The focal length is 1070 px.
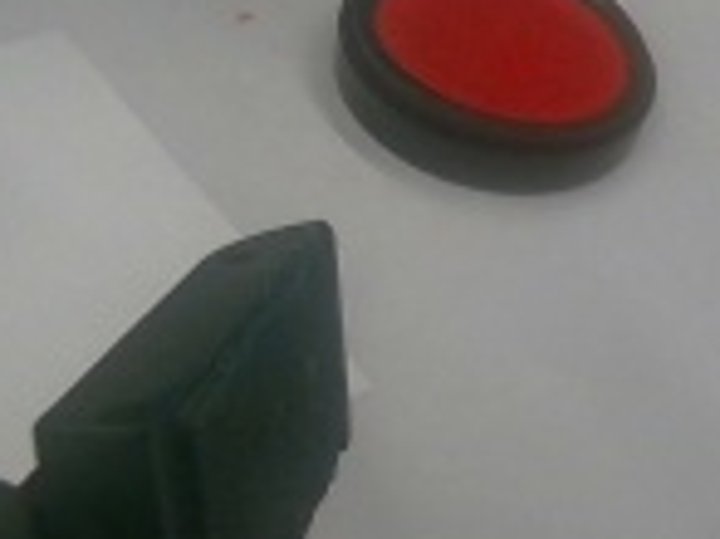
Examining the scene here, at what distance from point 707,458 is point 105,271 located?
10.7 cm

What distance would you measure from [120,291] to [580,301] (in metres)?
0.080

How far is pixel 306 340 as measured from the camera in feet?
0.301

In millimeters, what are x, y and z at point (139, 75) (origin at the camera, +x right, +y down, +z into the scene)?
(-41, -38, 225)

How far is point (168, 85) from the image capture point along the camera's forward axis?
8.81 inches

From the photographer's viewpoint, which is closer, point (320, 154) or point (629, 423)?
point (629, 423)

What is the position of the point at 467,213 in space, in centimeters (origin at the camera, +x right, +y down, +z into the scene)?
(2.2, -1.1, 21.1)

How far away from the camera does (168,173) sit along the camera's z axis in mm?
208

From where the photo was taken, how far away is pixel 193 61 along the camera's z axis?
22.9 cm

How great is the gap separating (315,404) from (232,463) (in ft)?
0.053

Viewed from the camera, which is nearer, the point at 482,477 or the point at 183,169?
the point at 482,477

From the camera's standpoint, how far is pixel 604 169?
223mm

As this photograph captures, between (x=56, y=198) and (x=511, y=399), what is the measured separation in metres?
0.087

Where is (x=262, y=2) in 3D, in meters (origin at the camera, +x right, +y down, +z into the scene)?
(-0.020, -0.059, 0.244)

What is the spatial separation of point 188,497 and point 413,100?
0.148 meters

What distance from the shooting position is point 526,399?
0.184 m

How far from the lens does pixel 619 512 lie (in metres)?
0.171

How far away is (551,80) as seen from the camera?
220 mm

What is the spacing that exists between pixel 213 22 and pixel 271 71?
0.060 feet

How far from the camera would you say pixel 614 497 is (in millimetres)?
173
